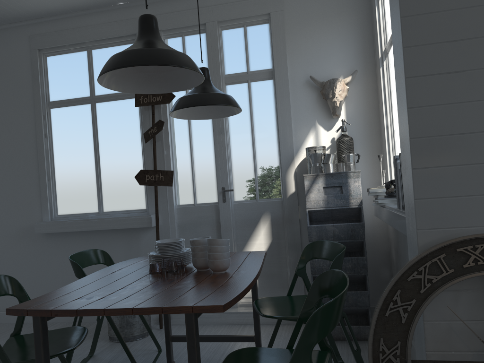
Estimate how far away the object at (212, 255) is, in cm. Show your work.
Edge pixels: (191, 255), (230, 255)
Real span ≈ 24.6 cm
Span in the image = 230 - 191 = 39 px
Focal length ≈ 420 px
Distance = focal length × real span / span in the image = 420 × 24.6 / 39 = 264.9 cm
